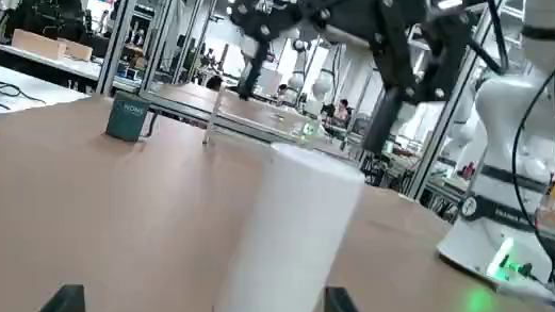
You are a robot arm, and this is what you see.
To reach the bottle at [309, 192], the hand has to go right.
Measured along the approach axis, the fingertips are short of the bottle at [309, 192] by 3.3 inches.
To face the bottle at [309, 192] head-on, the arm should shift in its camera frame up.
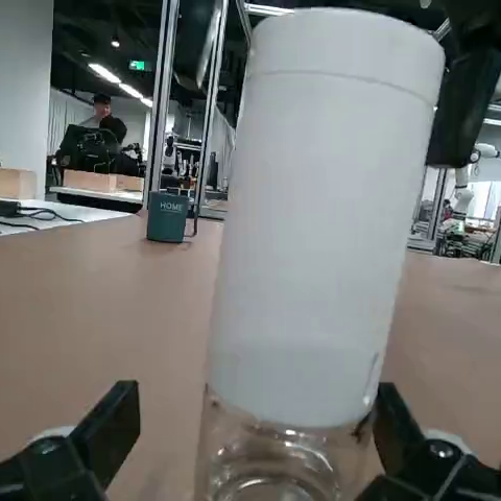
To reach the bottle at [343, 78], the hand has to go right.
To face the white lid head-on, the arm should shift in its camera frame up.
